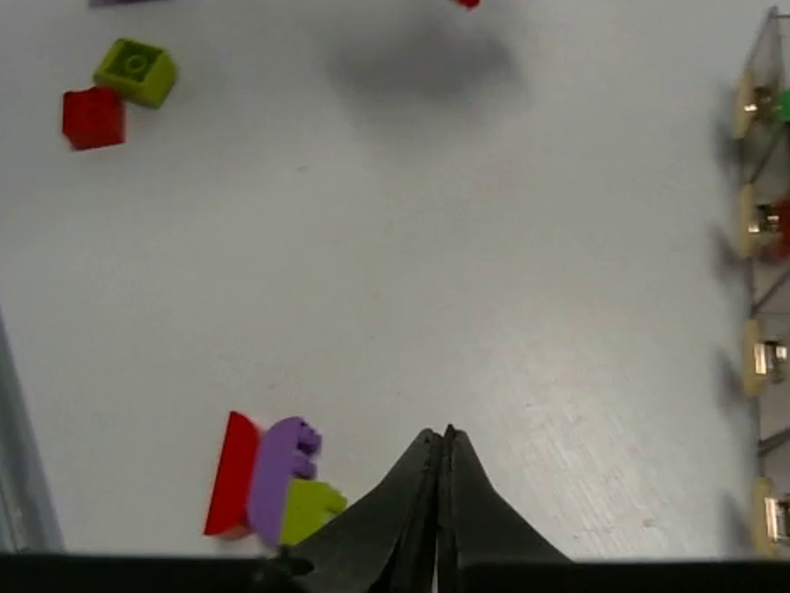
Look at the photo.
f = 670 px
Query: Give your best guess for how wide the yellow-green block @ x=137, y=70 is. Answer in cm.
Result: 4.3
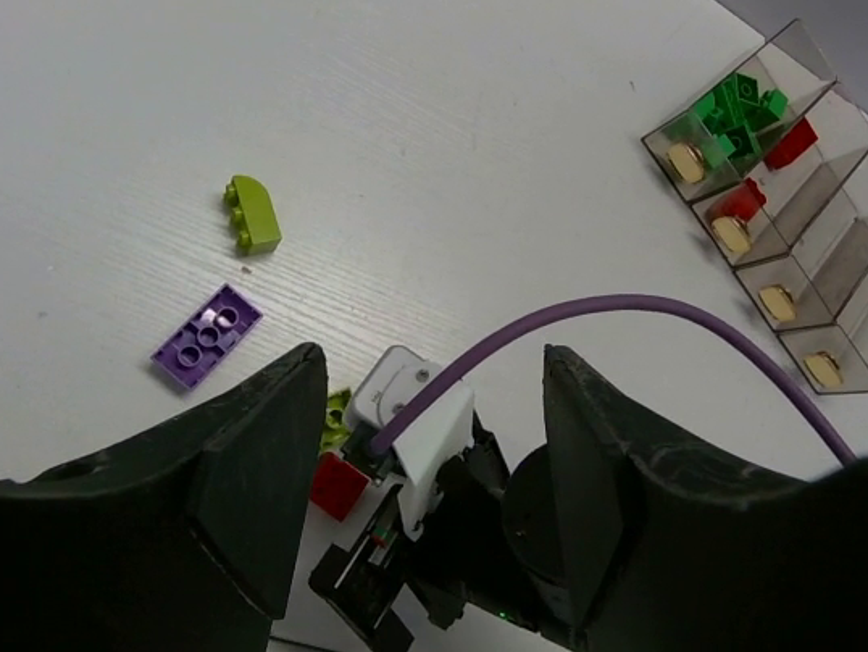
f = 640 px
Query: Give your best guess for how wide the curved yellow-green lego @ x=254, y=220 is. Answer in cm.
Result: 2.8
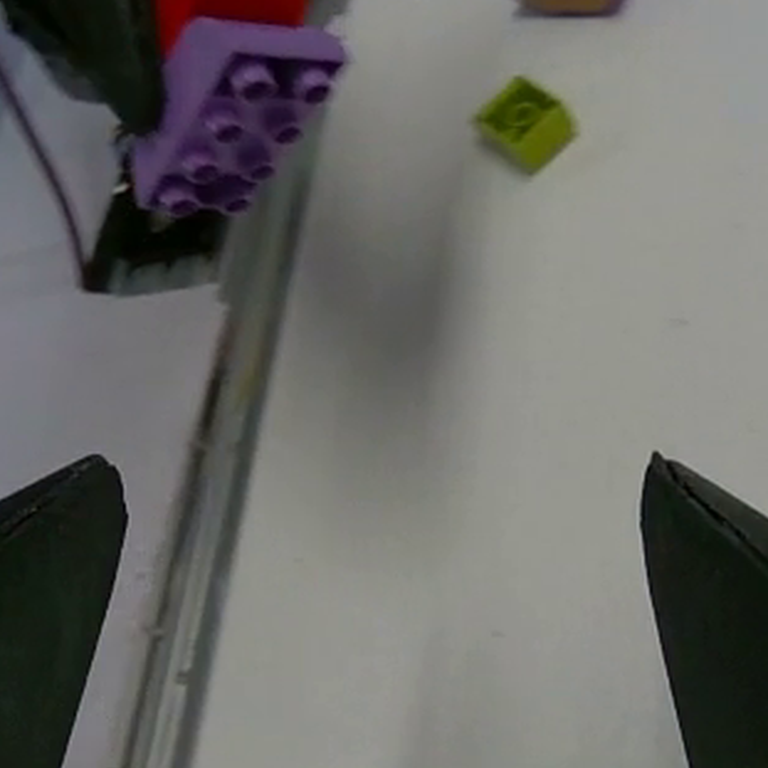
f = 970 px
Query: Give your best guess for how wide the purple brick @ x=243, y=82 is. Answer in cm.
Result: 3.2
